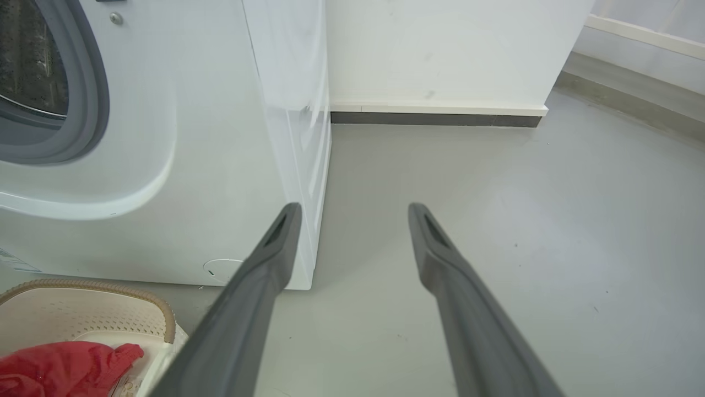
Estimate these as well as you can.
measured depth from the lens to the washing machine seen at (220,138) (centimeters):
24.6
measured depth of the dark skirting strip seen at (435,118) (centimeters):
88.3
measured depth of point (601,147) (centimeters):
83.5
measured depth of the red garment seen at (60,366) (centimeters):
35.5
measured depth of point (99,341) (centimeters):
44.4
